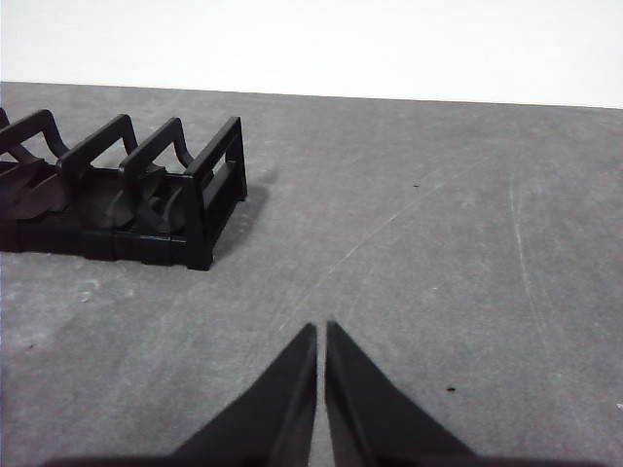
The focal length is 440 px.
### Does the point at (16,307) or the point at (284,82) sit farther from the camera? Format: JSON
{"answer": "point at (284,82)"}

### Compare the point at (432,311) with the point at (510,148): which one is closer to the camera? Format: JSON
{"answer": "point at (432,311)"}

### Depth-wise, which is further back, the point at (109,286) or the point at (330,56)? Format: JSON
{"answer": "point at (330,56)"}

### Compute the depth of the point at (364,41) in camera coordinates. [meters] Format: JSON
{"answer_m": 0.646}

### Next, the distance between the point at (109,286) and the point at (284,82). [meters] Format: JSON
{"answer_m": 0.472}

